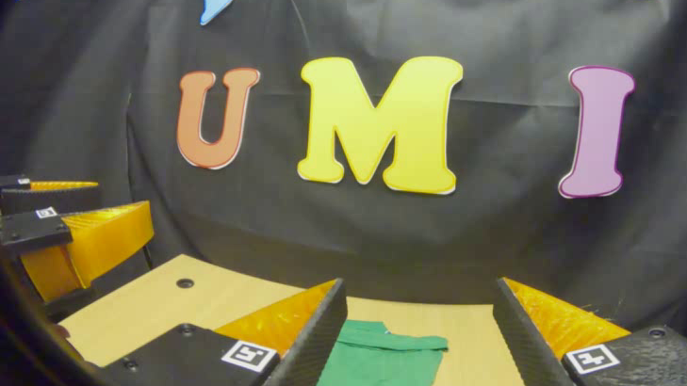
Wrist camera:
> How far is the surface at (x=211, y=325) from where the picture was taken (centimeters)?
59.0
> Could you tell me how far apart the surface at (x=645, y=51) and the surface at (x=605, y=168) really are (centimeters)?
35.5
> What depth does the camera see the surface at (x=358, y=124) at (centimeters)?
62.5
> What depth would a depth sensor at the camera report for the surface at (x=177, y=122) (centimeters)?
82.3
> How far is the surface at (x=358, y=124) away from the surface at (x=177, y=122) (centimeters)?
60.3
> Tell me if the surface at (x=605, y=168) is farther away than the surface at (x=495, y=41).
No
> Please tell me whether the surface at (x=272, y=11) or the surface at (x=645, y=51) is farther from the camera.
surface at (x=272, y=11)
